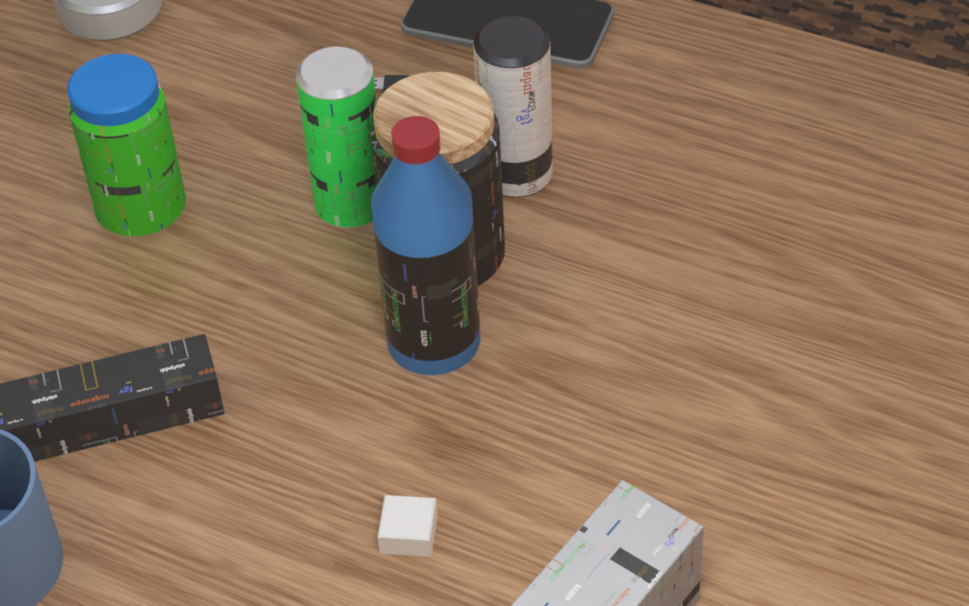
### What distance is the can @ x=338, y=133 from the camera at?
140cm.

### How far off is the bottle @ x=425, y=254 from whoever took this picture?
129cm.

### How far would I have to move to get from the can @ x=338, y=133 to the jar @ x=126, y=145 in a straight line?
15cm.

